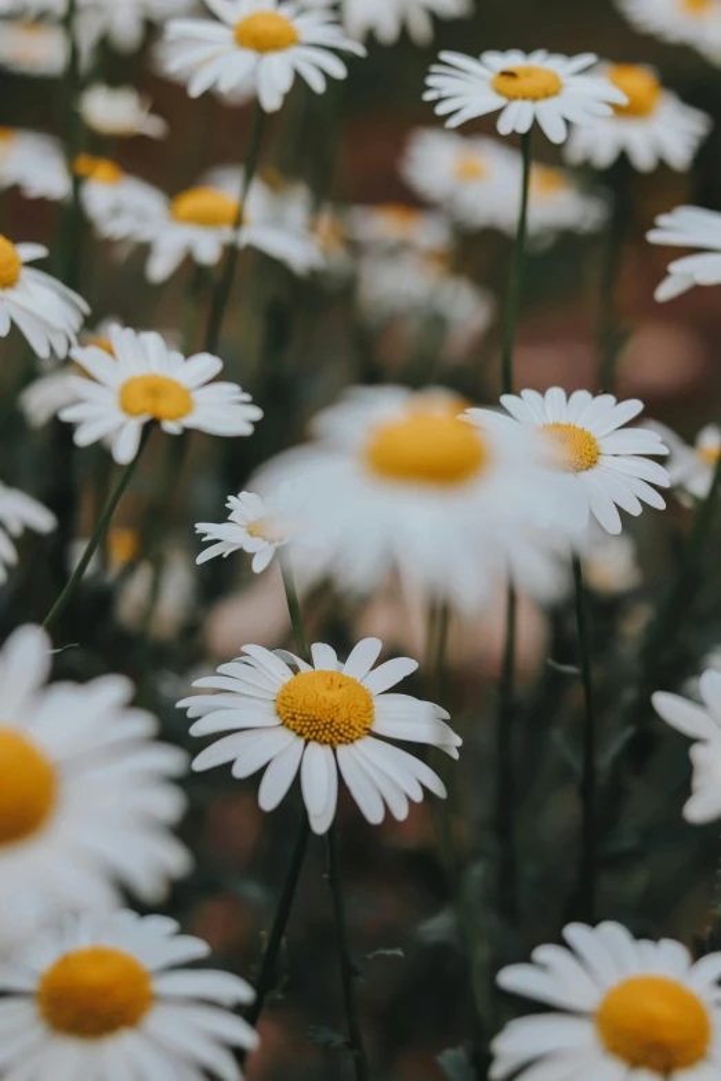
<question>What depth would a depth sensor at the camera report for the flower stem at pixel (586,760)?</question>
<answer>356 mm</answer>
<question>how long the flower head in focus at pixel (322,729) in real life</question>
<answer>46 mm</answer>
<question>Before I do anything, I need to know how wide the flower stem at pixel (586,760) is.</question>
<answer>2 mm</answer>
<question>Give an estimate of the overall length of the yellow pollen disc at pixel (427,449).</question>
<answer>17 mm</answer>
